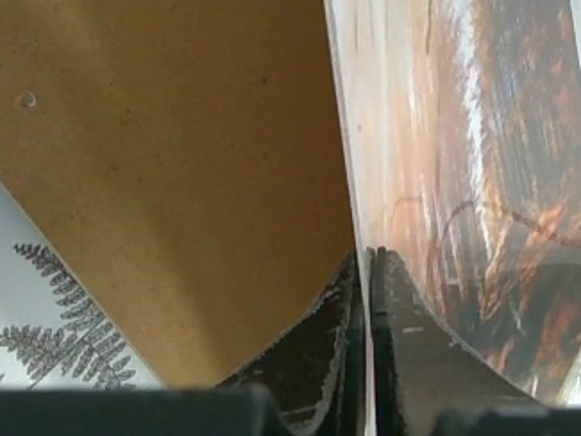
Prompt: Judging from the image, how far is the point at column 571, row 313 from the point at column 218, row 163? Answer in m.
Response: 0.281

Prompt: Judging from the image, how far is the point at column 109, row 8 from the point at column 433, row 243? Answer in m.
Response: 0.154

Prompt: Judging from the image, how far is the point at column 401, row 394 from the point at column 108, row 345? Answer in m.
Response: 0.112

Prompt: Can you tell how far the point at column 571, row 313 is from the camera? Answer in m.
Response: 0.392

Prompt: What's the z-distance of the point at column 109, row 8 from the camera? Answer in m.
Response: 0.159

